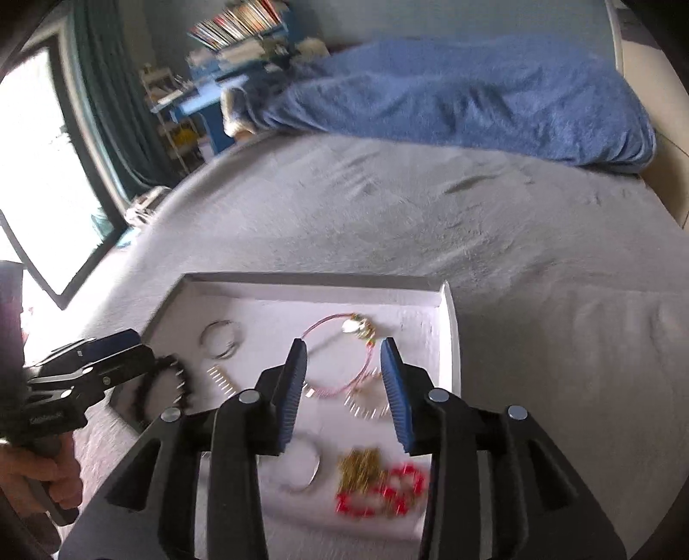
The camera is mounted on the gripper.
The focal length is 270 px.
How much distance separates the camera from point (x=524, y=180)? Report lengths in meters. Reply in plain English.
Roughly 0.376 meters from the viewpoint.
Depth of the crumpled blue blanket near (x=452, y=99) from the viewer? Report lengths in meters. Reply in plain English.
It's 0.523 meters away.
Camera-to-point (x=203, y=385) range? Report lengths in meters. Reply in plain English.
0.211 meters, roughly.
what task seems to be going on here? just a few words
picking up or sorting jewellery
How far away does point (x=390, y=140) sit from the point where this was shot? Report lengths in meters. Reply in plain English.
0.631 meters from the camera.
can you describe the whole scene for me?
a dark gripper is reaching over a shallow white box of bracelets and other jewellery on a grey bed, with a hand holding another gripper at the left. a rumpled blue cover lies at the far end of the bed. behind it there's a blue desk or shelf with books, and a bright window with a dark curtain on the left.
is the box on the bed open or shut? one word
open
